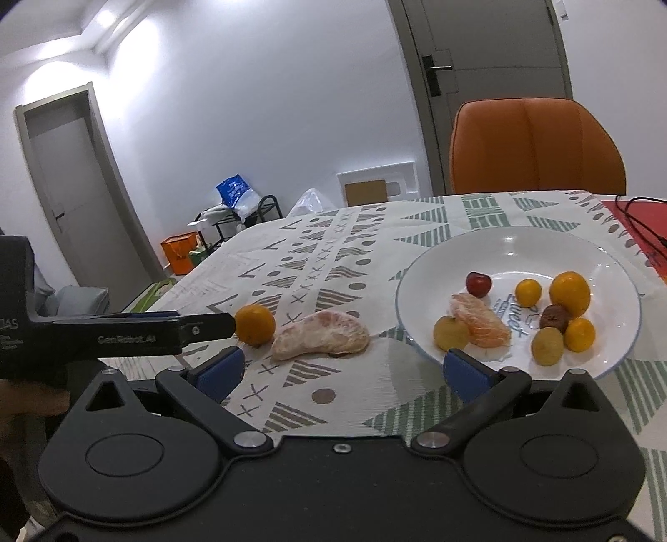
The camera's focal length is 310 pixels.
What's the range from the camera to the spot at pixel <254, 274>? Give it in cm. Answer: The depth is 43.2 centimetres.
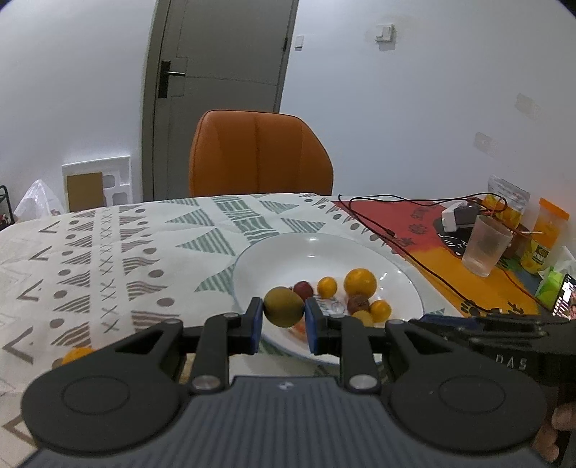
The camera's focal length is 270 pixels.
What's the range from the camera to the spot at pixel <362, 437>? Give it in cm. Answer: The depth is 3.9 centimetres.
